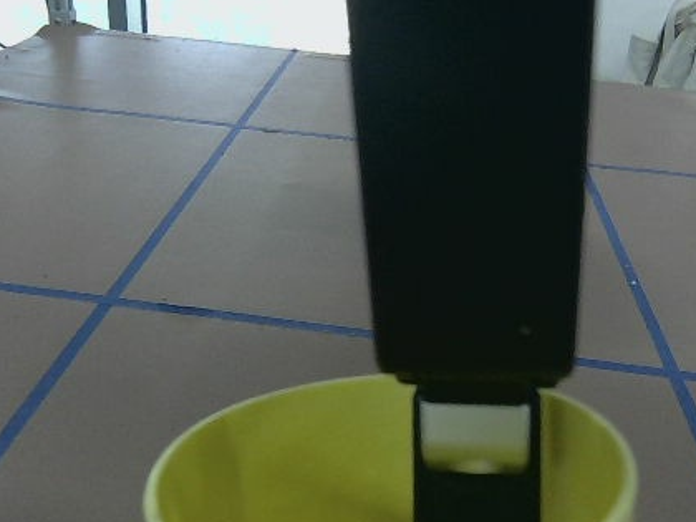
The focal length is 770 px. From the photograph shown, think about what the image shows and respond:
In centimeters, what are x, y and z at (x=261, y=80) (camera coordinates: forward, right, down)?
(106.7, -12.1, -25.0)

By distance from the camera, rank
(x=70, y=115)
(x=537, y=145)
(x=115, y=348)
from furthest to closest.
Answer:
(x=70, y=115), (x=115, y=348), (x=537, y=145)

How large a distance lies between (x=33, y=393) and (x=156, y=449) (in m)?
0.090

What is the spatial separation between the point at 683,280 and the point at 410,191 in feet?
2.000

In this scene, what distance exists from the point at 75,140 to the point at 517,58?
78.6 centimetres

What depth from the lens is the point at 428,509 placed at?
121mm

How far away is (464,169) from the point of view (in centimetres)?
10.5

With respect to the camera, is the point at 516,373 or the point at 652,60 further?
the point at 652,60

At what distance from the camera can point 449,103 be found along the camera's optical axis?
3.98 inches

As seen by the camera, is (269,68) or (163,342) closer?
(163,342)

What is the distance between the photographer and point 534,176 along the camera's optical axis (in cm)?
10.5

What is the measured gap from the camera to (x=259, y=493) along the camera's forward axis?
146 millimetres

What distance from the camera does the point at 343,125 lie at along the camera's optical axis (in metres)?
0.928

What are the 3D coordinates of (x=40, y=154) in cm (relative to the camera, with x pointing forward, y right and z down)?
(77.0, -30.8, -10.6)

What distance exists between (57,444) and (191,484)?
320 mm

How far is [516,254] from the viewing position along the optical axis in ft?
0.359

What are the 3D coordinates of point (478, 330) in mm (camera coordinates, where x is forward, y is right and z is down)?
(116, 20, 10)

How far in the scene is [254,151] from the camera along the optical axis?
0.827 m

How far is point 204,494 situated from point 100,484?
289 mm

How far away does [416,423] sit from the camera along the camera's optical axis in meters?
0.116

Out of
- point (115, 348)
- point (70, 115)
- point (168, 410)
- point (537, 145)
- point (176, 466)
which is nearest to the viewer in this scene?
point (537, 145)

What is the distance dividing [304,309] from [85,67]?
2.175 feet

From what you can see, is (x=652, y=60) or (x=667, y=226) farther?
(x=652, y=60)
